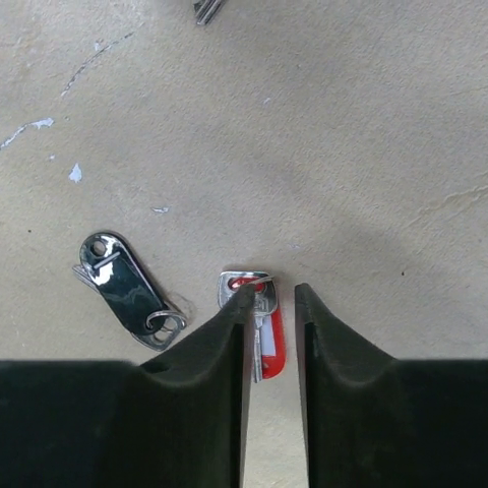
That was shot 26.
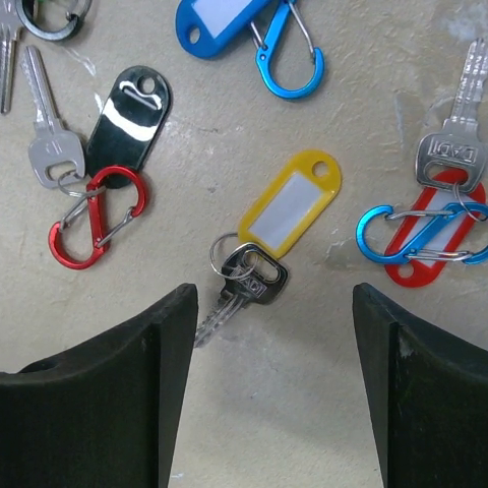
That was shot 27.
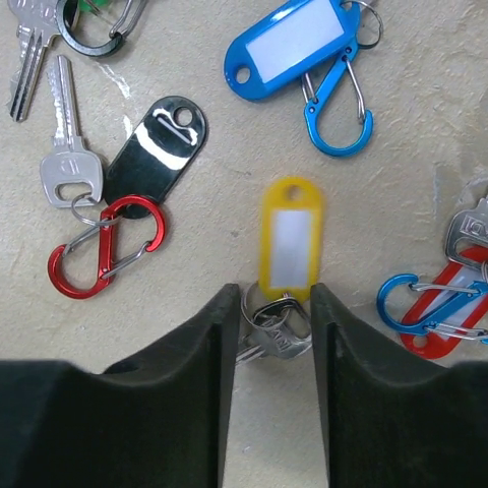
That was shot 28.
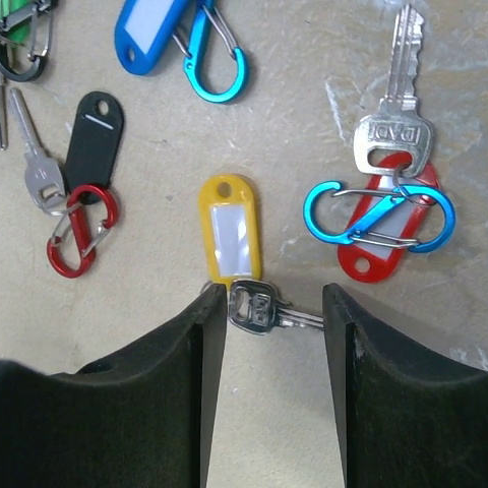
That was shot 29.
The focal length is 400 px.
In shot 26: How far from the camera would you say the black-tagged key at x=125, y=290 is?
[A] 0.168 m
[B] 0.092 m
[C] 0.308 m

A

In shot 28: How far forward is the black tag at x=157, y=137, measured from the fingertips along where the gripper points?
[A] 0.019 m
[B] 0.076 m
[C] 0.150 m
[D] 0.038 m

D

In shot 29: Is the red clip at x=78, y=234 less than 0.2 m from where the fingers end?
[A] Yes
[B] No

A

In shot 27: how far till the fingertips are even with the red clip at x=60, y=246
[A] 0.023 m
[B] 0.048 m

A

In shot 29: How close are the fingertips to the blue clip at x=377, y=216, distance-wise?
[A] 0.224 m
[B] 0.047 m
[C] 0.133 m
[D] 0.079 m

B

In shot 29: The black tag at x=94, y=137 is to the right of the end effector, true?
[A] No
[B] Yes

A

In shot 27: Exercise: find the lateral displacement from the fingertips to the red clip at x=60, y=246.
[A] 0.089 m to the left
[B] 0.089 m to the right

A

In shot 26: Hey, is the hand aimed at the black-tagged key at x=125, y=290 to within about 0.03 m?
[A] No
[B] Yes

A

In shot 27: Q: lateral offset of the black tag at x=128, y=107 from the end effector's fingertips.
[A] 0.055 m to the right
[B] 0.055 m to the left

B

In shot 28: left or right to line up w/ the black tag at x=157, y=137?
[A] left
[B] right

A

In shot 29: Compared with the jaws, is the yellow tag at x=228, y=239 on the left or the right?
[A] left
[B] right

A

